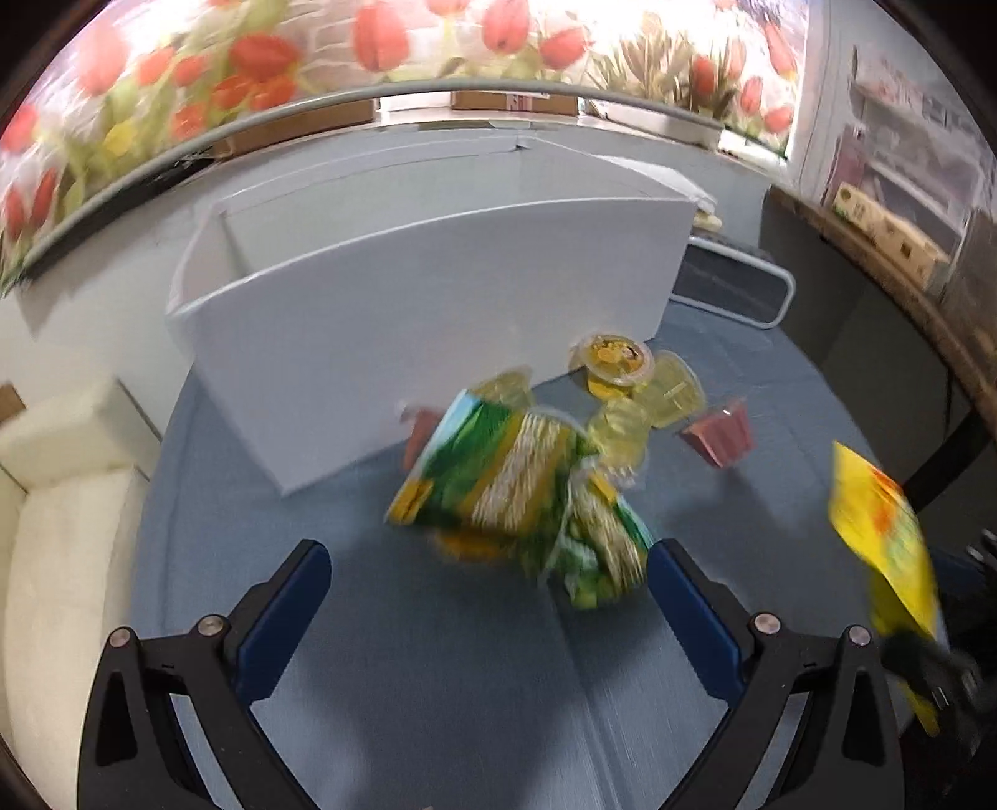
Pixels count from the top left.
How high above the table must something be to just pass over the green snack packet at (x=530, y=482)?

58 mm

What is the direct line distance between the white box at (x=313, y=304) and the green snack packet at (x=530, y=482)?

103 mm

